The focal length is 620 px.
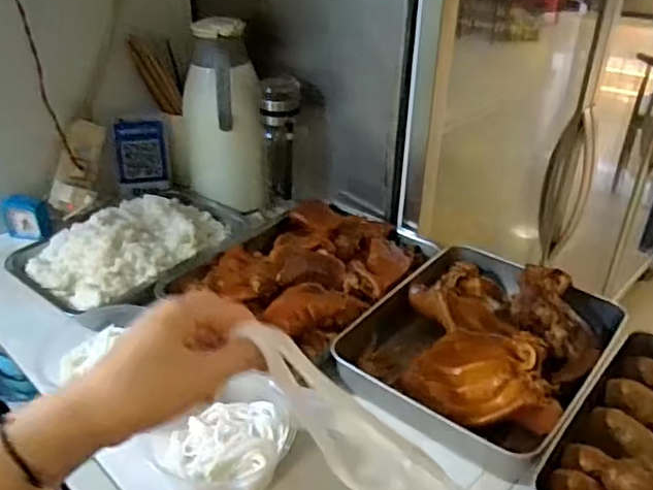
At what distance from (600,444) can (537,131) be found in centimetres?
85.9

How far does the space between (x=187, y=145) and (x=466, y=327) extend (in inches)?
21.22

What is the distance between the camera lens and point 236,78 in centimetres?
89.4

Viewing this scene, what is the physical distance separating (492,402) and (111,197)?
27.38 inches

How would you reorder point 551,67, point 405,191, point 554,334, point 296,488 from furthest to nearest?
point 551,67 > point 405,191 > point 554,334 > point 296,488

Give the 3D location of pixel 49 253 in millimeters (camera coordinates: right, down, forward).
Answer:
(-377, 11, 838)

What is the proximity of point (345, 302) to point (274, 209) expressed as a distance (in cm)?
28.6

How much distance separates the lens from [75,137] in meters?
0.934

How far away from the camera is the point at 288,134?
3.053 feet

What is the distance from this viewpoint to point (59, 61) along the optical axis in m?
0.900

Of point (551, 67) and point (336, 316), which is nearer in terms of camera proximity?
point (336, 316)

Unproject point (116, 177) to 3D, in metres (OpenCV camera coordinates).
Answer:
(-0.355, -0.113, 1.039)

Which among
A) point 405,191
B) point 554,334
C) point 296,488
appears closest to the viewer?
point 296,488

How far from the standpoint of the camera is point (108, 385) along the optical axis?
31.8 centimetres

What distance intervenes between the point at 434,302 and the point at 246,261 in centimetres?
24.8

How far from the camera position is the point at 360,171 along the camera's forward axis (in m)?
0.982

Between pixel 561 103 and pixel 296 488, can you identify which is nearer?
pixel 296 488

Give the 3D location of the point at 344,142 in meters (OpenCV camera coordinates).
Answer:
(0.028, -0.162, 0.985)

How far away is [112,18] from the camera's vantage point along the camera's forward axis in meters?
0.967

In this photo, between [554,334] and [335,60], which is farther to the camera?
[335,60]

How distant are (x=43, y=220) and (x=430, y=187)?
1.971ft

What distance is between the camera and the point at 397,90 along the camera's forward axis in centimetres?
85.4

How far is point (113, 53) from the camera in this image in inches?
38.98
